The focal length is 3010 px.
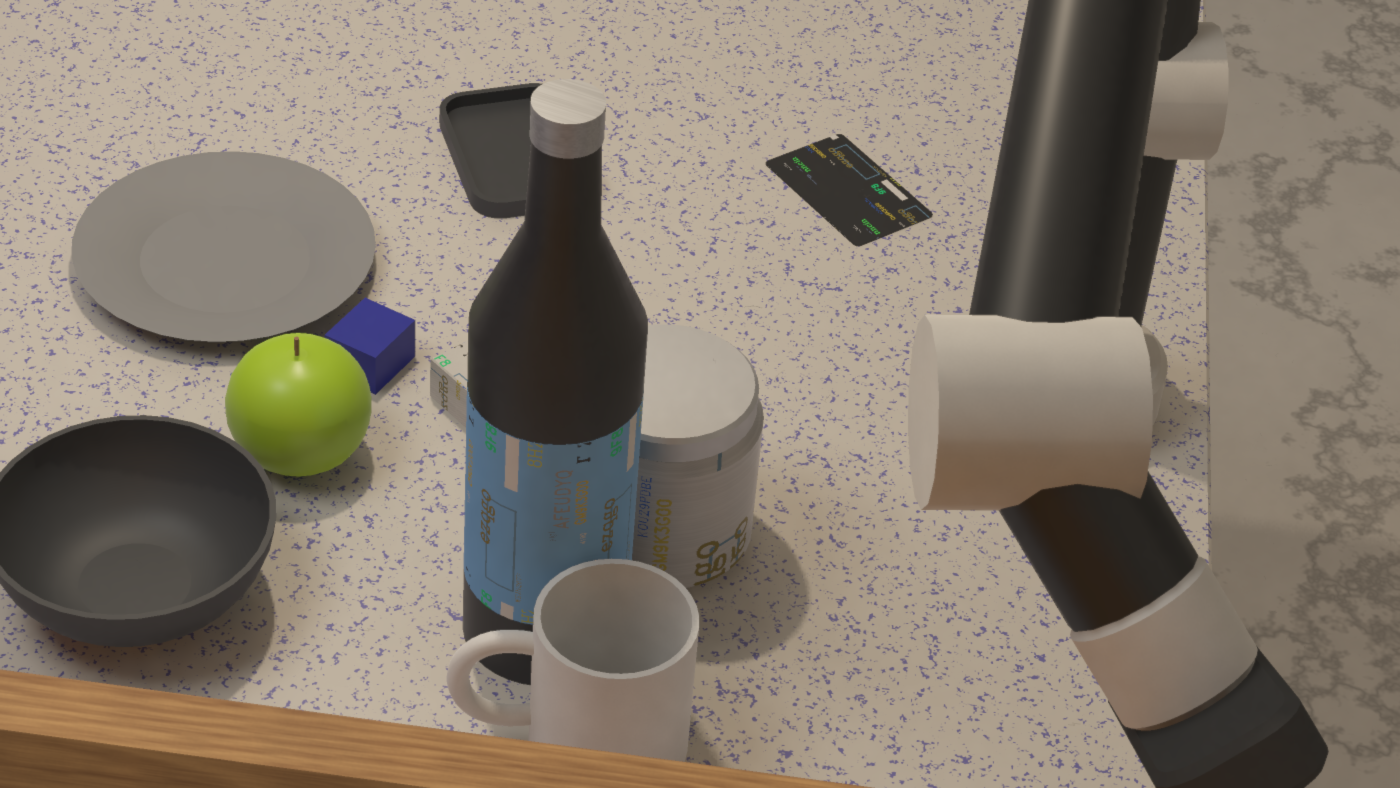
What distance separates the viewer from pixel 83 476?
55.55 inches

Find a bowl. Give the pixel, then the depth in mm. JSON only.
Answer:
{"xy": [132, 528], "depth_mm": 1415}

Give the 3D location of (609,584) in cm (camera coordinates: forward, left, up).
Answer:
(132.2, 4.0, -8.4)

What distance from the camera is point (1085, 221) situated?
3.300 ft

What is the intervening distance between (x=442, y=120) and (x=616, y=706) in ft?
1.610

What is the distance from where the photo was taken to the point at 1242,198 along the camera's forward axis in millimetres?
2767

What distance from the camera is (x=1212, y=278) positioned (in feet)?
8.781

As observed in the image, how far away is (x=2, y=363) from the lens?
1.503 m

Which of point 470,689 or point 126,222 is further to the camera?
point 126,222

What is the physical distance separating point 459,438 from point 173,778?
715 millimetres

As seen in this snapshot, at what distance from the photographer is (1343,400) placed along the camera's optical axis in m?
2.565

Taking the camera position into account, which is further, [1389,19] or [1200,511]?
[1389,19]

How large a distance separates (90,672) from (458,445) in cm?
22.4

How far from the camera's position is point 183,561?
1403mm

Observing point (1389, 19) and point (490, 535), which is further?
point (1389, 19)

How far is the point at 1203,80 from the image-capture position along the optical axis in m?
1.375

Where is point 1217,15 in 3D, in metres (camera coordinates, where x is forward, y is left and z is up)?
(2.987, -0.514, 0.376)

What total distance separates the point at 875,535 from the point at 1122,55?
451 mm

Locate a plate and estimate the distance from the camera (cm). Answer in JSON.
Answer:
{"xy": [223, 246], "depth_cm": 157.6}
